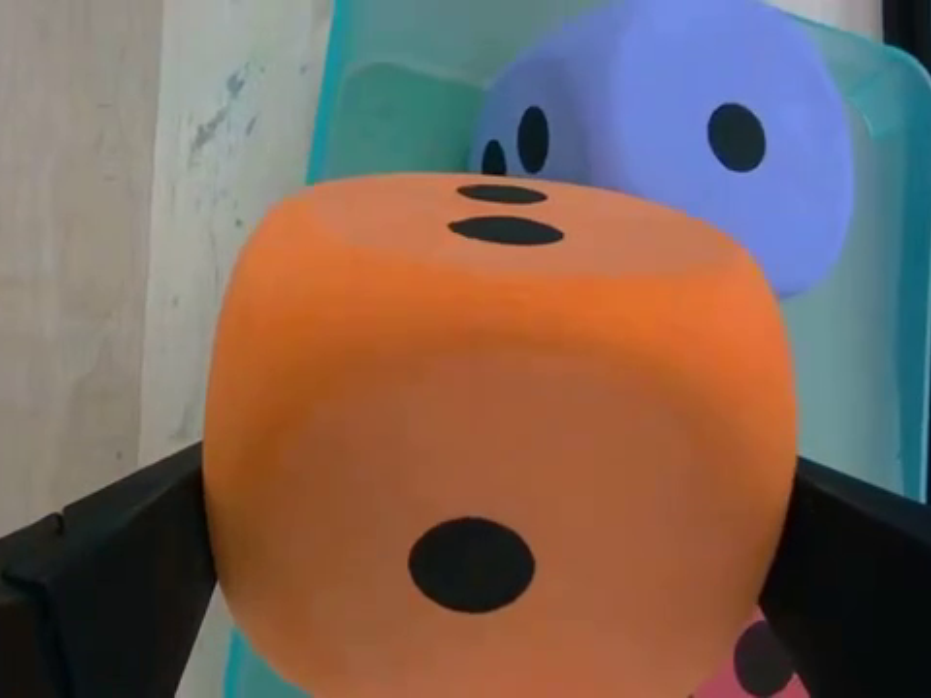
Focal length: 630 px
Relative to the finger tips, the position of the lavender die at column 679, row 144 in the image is higher.
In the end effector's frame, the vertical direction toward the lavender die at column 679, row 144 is up.
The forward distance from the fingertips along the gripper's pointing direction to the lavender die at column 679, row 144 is 5.0 cm.
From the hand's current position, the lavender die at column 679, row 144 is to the right.
